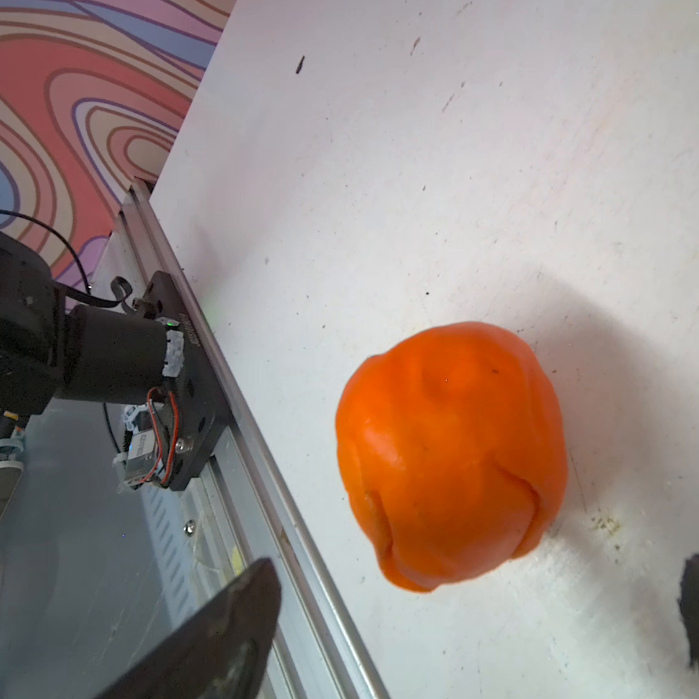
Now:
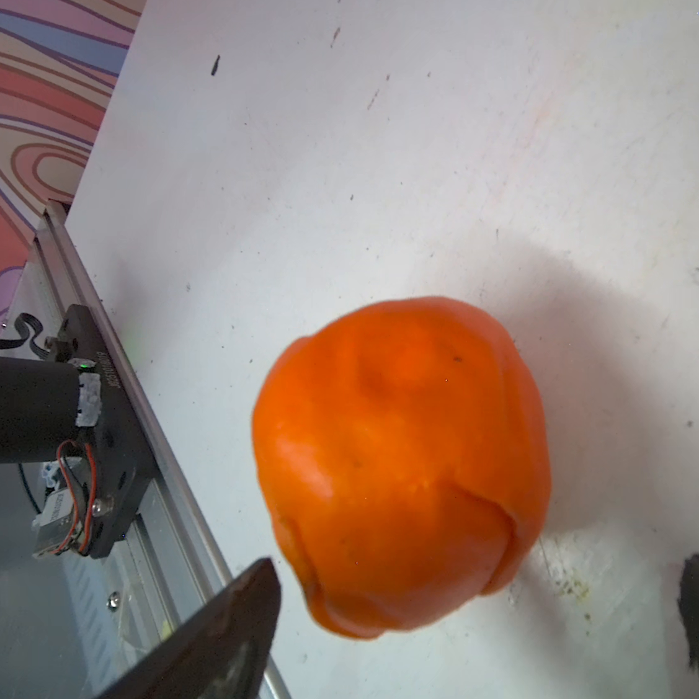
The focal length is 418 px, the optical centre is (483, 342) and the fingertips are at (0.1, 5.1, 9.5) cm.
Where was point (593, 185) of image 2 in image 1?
[645, 187]
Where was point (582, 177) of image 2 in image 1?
[635, 179]
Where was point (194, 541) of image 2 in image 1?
[264, 480]
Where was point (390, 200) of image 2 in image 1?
[459, 191]
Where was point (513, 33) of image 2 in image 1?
[581, 51]
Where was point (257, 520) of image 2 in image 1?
[325, 464]
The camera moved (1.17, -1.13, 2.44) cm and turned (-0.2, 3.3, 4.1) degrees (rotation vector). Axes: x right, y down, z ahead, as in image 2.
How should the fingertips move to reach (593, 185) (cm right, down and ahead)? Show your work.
In image 1: (645, 187)
Lens distortion: small, but non-square pixels can throw off triangulation
Depth by eye ≈ 13.3 cm
Right of the camera ≈ 3.5 cm
Down from the camera ≈ -4.7 cm
Offset = (right, down, depth) - fingertips = (3.5, -4.7, 13.3) - (0.1, 5.1, 9.5) = (3.4, -9.8, 3.8) cm
If I closed now, would that point be between the fingertips? no
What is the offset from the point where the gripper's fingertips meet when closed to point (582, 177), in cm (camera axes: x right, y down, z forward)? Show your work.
In image 1: (635, 179)
Lens distortion: small, but non-square pixels can throw off triangulation
Depth by eye ≈ 13.5 cm
Right of the camera ≈ 3.2 cm
Down from the camera ≈ -5.0 cm
Offset = (right, down, depth) - fingertips = (3.2, -5.0, 13.5) - (0.1, 5.1, 9.5) = (3.1, -10.1, 4.0) cm
If I closed now, would that point be between the fingertips? no
